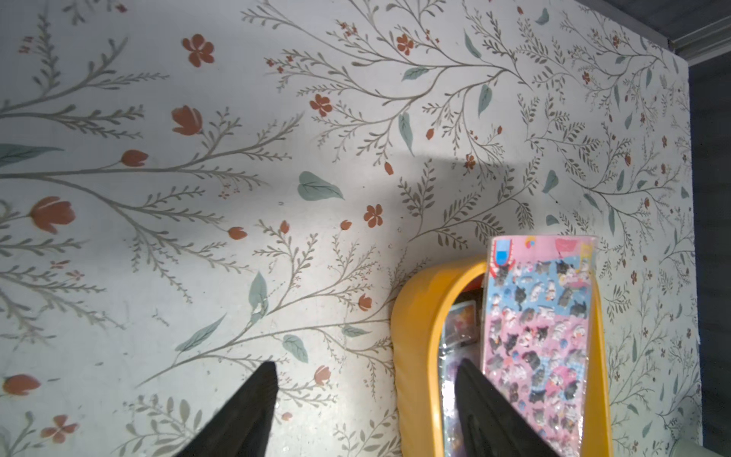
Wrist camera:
how far forward must the claw go to be level with the pink cat sticker sheet at (539, 277)
Answer in mm. Tell me briefly.
Answer: About 62 millimeters along the axis.
State whether the pink cat sticker sheet at (539, 277) appears left or right of the gripper. Answer in a sentence.
Answer: I'd say right.
